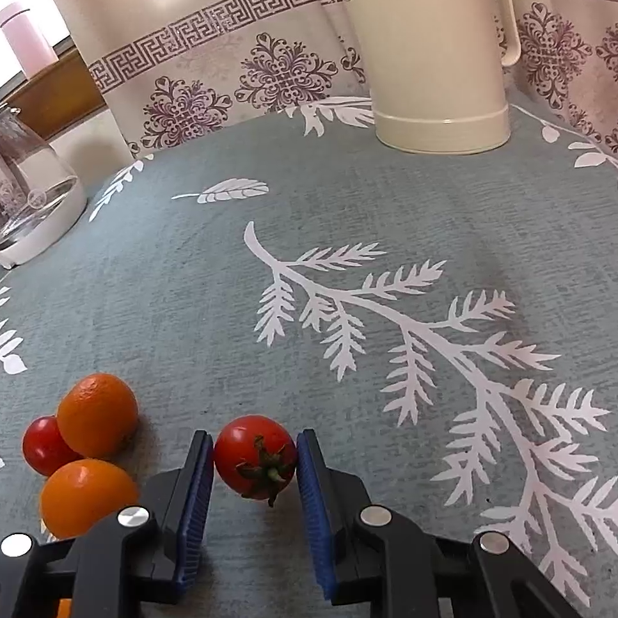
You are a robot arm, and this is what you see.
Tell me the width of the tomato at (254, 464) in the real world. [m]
0.027 m
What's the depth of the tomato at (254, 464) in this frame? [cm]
11.2 cm
